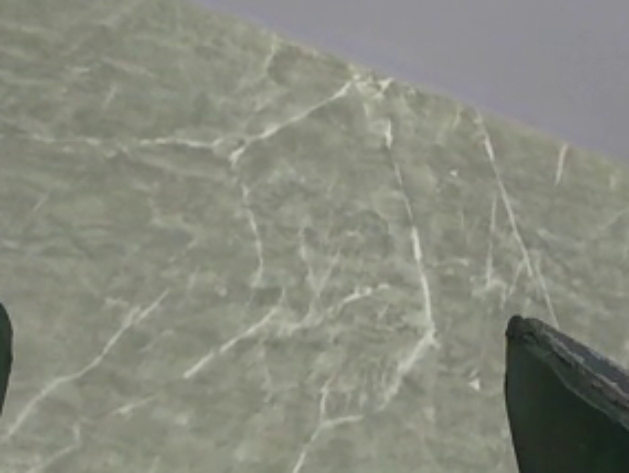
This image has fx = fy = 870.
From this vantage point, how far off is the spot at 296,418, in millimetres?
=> Approx. 494 millimetres
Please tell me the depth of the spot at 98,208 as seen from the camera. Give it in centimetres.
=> Approx. 52.5 centimetres
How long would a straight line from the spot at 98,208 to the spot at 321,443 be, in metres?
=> Approx. 0.194 metres
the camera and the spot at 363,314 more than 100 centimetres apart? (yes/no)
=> No
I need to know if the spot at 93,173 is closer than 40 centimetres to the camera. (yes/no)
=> No
